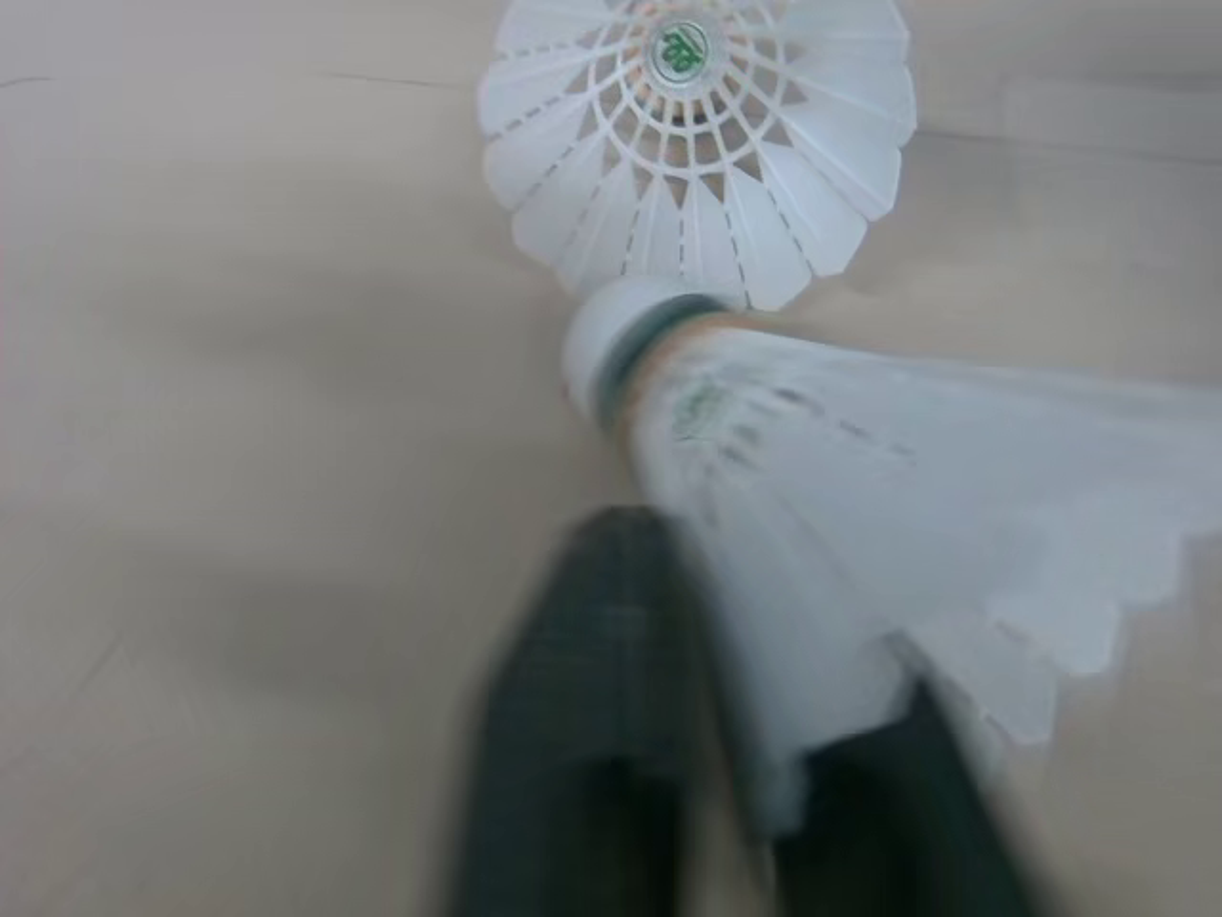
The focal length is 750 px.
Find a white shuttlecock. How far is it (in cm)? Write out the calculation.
Position in the image: (707, 142)
Opposite edges: (487, 154), (898, 154)
Apparent span = 898 - 487 = 411 px
Physical span ≈ 7.4 cm
Depth = focal length * physical span / apparent span = 750 * 7.4 / 411 = 13.5 cm
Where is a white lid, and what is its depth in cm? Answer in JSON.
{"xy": [625, 300], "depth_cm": 11.4}
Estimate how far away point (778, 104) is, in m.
0.136
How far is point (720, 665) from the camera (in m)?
0.067
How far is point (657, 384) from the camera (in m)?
0.102
